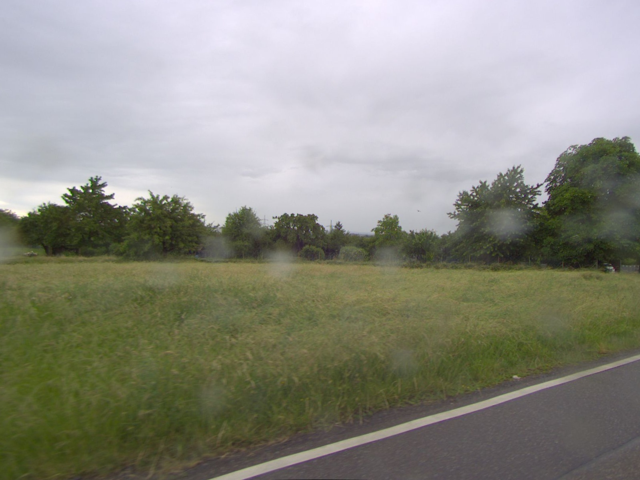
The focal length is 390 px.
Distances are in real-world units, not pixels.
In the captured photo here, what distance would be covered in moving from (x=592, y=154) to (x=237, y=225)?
4450cm

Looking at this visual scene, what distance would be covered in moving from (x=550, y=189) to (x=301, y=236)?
101ft

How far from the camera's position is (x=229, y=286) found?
981 cm

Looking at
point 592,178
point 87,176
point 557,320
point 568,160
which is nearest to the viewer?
point 557,320

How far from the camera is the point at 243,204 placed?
200 feet

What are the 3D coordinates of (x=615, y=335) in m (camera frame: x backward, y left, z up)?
(-6.94, -5.24, -1.62)

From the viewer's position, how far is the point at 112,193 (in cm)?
4646

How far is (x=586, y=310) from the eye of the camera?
7756mm

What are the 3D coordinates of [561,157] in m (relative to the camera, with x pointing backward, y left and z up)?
(-31.54, -19.42, 6.40)

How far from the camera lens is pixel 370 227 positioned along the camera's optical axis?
181 feet

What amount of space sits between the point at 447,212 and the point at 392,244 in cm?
1513

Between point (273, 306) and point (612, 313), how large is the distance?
669 cm

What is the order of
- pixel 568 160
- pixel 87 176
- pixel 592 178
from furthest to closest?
pixel 87 176 → pixel 568 160 → pixel 592 178

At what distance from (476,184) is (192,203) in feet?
93.0

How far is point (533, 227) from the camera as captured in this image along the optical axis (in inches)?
1367

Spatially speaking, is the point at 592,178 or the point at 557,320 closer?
the point at 557,320

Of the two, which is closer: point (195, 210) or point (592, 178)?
point (592, 178)

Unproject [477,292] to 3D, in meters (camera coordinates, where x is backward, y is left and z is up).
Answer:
(-10.95, -4.38, -1.41)

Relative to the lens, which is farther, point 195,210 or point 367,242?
point 367,242

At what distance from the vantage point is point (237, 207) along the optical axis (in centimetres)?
6136

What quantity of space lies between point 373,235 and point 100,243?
33792mm

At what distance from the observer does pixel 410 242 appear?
137ft

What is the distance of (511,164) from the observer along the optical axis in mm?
35586
